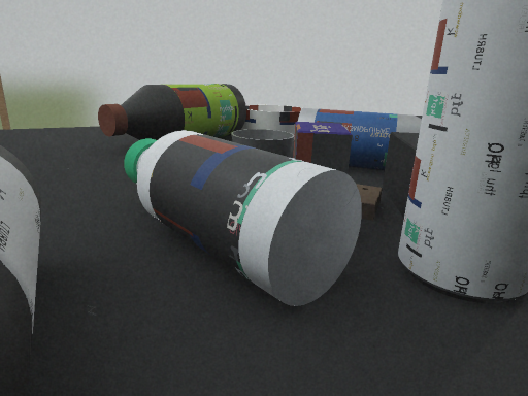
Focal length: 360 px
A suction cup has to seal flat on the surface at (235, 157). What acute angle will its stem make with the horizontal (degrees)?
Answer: 71
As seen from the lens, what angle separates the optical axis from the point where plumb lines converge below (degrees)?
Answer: 71
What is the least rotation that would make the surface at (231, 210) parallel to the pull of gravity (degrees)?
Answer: 23
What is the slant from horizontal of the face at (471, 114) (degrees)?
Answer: 90
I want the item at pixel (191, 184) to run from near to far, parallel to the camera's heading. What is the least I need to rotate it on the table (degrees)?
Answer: 43
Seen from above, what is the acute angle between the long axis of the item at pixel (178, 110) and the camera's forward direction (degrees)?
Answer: 37
